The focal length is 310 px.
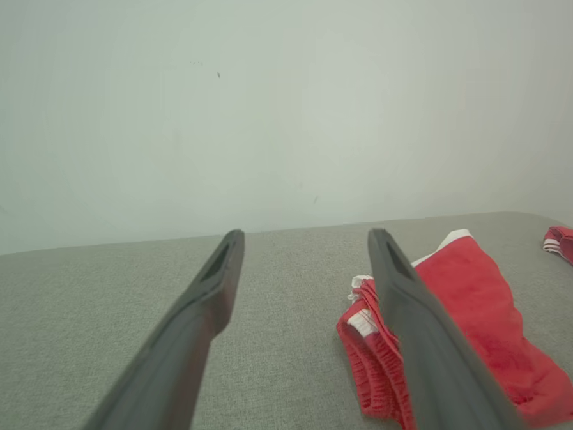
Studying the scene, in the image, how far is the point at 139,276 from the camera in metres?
0.38

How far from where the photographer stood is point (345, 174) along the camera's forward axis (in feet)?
2.21

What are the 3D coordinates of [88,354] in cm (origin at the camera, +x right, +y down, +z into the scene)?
(-17.5, 12.3, 27.0)

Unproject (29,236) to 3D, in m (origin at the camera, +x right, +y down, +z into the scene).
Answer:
(-0.509, 0.043, 0.617)

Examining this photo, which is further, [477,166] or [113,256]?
[477,166]

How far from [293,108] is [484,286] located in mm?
480

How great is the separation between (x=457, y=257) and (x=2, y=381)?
15.74 inches

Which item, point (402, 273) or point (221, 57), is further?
point (221, 57)

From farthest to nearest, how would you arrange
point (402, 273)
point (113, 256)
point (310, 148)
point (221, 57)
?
1. point (310, 148)
2. point (221, 57)
3. point (113, 256)
4. point (402, 273)

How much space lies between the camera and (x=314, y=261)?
1.324ft

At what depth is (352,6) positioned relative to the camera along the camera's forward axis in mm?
562

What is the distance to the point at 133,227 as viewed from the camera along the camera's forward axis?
642 millimetres

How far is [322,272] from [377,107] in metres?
0.41

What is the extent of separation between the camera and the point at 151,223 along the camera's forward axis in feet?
2.12

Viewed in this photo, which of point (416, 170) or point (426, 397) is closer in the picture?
point (426, 397)

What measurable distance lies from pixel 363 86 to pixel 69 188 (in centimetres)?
60.1

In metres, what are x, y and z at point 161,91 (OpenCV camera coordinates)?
(-0.220, -0.219, 0.565)

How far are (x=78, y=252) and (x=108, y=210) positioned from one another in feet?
0.61

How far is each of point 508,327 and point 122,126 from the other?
0.64 m

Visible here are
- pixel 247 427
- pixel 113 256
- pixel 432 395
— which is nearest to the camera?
pixel 432 395

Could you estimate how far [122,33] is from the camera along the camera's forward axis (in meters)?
0.53

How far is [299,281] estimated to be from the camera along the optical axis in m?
0.36

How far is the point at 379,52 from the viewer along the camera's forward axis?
0.60 metres
